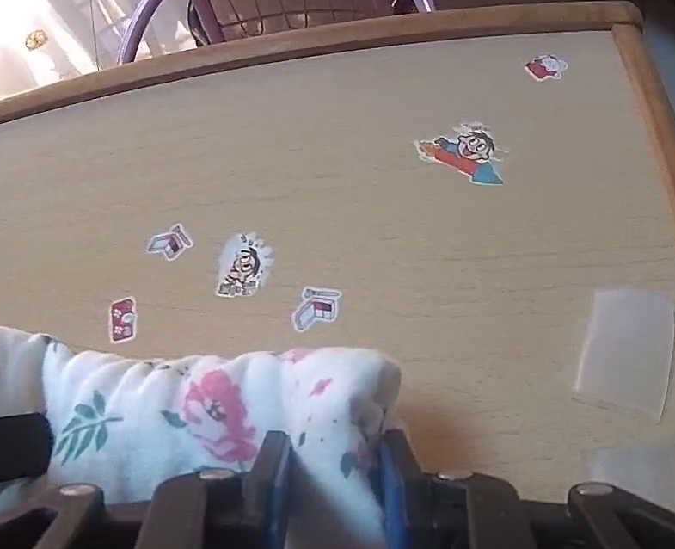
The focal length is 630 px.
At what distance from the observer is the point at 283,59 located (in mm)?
327

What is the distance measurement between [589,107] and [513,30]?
63 mm

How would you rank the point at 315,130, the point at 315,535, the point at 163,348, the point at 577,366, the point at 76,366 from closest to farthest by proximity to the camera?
the point at 315,535 → the point at 76,366 → the point at 577,366 → the point at 163,348 → the point at 315,130

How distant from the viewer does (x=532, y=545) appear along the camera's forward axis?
0.237 ft

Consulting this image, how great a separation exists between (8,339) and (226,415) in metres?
0.074

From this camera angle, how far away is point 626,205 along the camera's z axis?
248 millimetres

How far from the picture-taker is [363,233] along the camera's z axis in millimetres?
265

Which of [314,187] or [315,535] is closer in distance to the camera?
[315,535]

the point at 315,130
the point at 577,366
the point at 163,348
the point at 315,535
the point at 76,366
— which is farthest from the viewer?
the point at 315,130

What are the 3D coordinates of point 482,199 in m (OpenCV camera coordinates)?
(0.061, -0.032, 0.262)

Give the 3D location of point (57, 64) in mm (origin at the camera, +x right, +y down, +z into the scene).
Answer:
(-571, -432, 1174)

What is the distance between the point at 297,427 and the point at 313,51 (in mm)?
238

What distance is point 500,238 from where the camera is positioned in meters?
0.251

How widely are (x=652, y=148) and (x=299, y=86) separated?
17.3cm

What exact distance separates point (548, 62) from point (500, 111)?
43mm

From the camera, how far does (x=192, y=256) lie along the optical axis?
10.89 inches

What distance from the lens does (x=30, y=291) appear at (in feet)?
0.945

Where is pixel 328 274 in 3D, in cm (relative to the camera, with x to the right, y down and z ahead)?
(-0.3, 0.0, 25.9)

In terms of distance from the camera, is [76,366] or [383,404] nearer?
[383,404]

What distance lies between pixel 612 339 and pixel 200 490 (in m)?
0.179

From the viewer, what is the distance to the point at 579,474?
0.201 metres

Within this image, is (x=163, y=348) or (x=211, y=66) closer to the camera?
(x=163, y=348)

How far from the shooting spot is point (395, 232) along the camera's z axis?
0.860 ft
